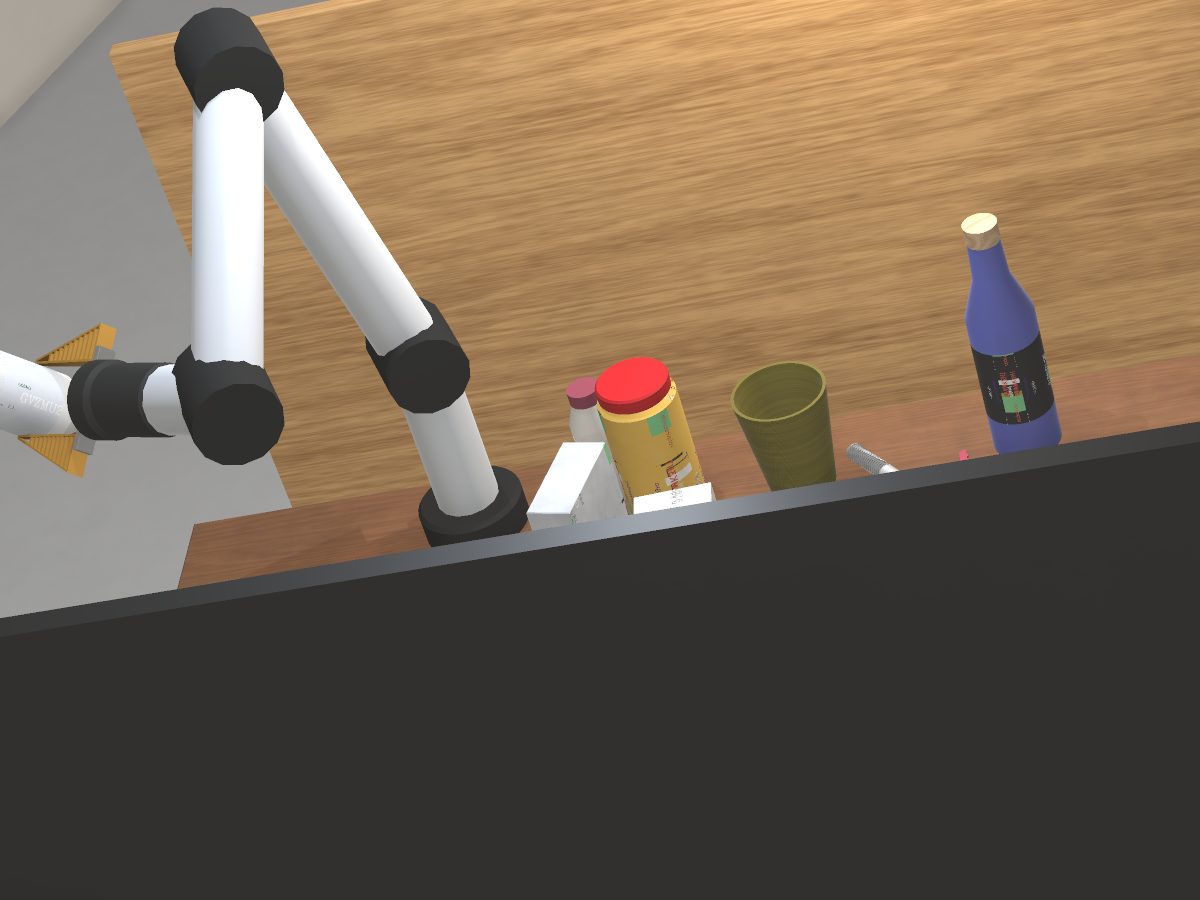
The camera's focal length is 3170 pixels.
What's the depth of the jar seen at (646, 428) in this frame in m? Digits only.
2.73
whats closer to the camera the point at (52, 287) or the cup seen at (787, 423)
cup seen at (787, 423)
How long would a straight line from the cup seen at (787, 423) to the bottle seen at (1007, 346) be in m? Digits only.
0.20
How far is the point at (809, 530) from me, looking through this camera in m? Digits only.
1.98
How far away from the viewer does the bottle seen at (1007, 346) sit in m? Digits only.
2.68
